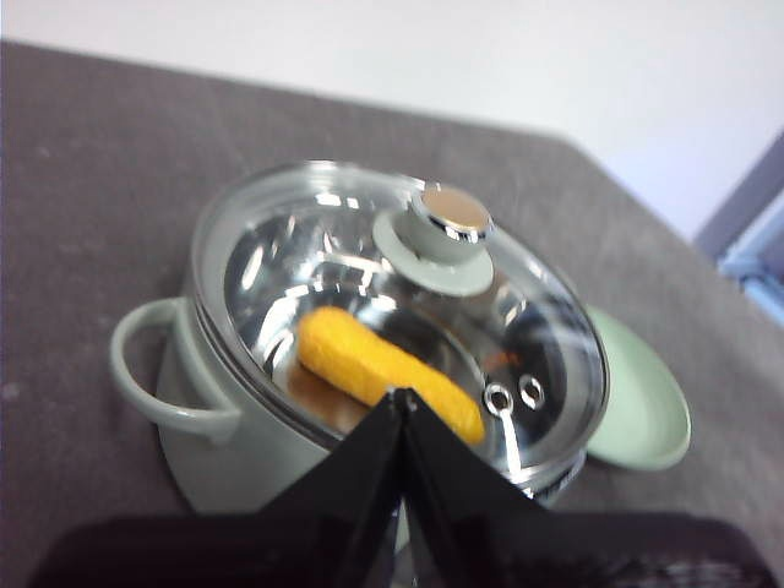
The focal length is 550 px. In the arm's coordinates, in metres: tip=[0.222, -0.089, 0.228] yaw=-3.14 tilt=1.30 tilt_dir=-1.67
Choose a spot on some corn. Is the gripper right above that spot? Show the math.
Corn: pixel (379, 371)
Going straight down, the gripper lands: below the image
Offset right in the image ≈ 0.036 m
Offset up in the image ≈ 0.152 m
Image right, in the arm's axes = (cos(yaw), sin(yaw)) = (cos(-3.14), sin(-3.14)) = (-1.000, -0.002)
Image up, in the arm's axes = (-sin(yaw), cos(yaw)) = (0.002, -1.000)
Move = offset right * image right + offset up * image up = 0.036 * (-1.000, -0.002) + 0.152 * (0.002, -1.000) = (-0.036, -0.152) m
Goal = tip + move = (0.222, -0.089) + (-0.036, -0.152) = (0.186, -0.241) m
Length of the move = sqrt((-0.036)^2 + (-0.152)^2) = 0.156 m
Lined up (within 0.02 m)? 0.156 >= 0.02, so no
